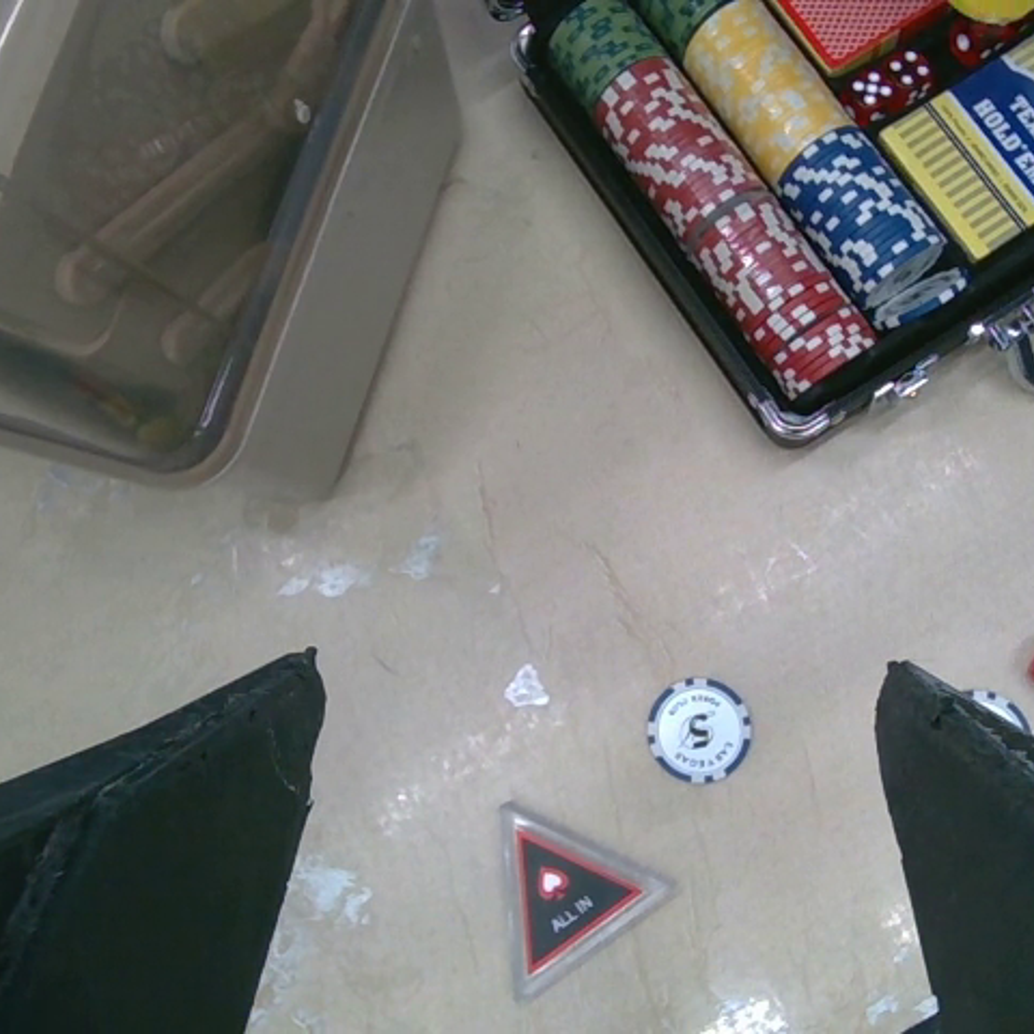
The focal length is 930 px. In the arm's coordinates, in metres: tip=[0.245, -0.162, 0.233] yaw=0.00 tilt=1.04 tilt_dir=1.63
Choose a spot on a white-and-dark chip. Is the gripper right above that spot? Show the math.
White-and-dark chip: pixel (694, 716)
Where the gripper would land: (677, 696)
Error right in the picture: about 0.006 m
Error up in the picture: about -0.007 m
Picture right, in the arm's axes = (cos(yaw), sin(yaw)) = (cos(0.00), sin(0.00)) = (1.000, 0.000)
Picture up, in the arm's axes = (-sin(yaw), cos(yaw)) = (0.000, 1.000)
Move = error right * picture right + error up * picture up = 0.006 * (1.000, 0.000) + (-0.007) * (0.000, 1.000) = (0.006, -0.007) m
Goal = tip + move = (0.245, -0.162) + (0.006, -0.007) = (0.251, -0.169) m
Length of the move = sqrt(0.006^2 + (-0.007)^2) = 0.009 m
Lined up (within 0.02 m)? 0.009 < 0.02, so yes
